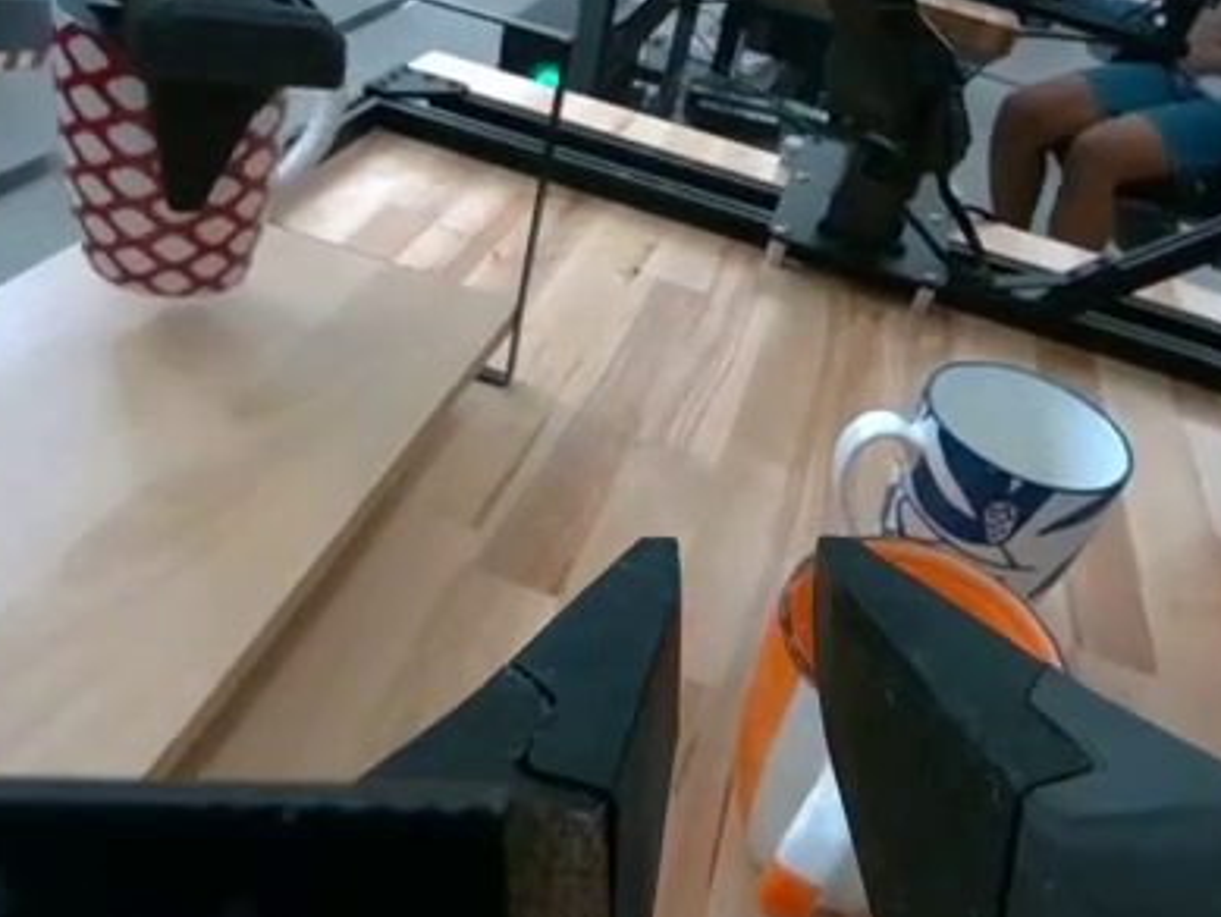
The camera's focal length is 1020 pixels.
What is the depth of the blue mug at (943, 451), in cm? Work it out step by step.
Real size ≈ 9.9 cm
Endpoints: (854, 418), (1103, 512)
Apparent size = √((1103 - 854)² + (512 - 418)²) = 266 px
Depth = focal length · real size / apparent size = 1020 · 9.9 / 266 = 38.0 cm
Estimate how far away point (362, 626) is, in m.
0.385
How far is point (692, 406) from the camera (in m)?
0.550
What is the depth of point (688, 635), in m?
0.417
